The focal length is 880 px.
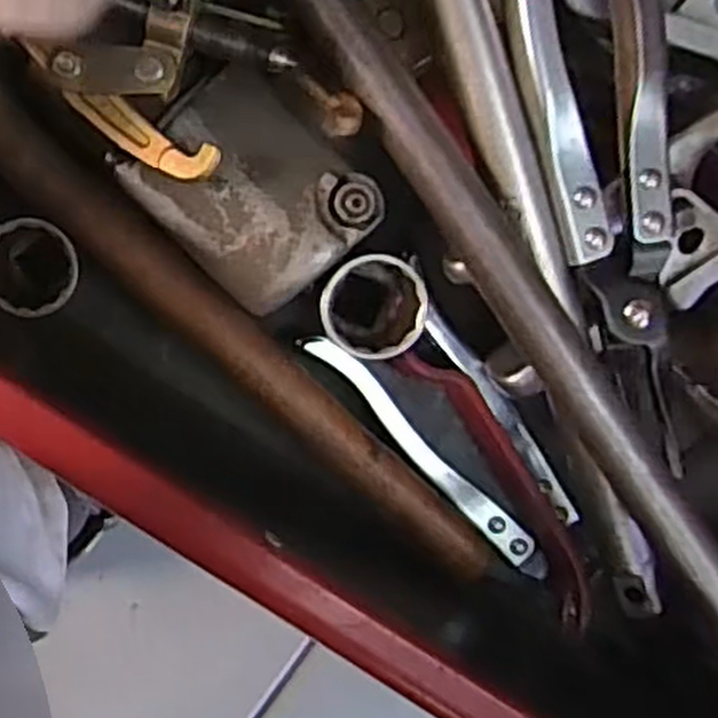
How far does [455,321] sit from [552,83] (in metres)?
0.124

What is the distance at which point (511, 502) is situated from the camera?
0.449 metres

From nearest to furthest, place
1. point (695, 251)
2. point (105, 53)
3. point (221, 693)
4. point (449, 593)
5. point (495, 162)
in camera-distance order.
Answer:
1. point (105, 53)
2. point (495, 162)
3. point (695, 251)
4. point (449, 593)
5. point (221, 693)

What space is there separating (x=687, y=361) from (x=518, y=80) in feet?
0.531

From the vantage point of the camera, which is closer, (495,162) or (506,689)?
(495,162)

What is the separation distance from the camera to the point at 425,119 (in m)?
0.328

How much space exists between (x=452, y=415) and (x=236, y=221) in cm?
16.1

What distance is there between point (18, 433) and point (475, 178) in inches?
7.40

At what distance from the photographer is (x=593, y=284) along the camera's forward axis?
0.359m

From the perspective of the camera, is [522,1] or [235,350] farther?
[235,350]

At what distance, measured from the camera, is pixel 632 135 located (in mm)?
350

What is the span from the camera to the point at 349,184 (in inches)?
13.54

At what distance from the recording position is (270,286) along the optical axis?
34.8 cm

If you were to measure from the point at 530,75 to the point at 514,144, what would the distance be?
2.5cm

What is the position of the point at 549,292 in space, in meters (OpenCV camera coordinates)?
(0.069, -0.025, 0.350)

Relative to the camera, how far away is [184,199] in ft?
1.094

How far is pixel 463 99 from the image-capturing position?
336 mm

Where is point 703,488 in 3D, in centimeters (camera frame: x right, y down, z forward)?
(15.6, 6.0, 45.3)

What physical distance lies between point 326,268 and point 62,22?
152 mm

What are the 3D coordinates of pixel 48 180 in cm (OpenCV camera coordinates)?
(-12.1, -7.0, 32.7)

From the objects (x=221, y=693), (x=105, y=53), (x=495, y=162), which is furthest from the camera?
(x=221, y=693)

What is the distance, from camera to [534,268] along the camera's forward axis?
0.350 m

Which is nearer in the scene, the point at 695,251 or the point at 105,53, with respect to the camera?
the point at 105,53
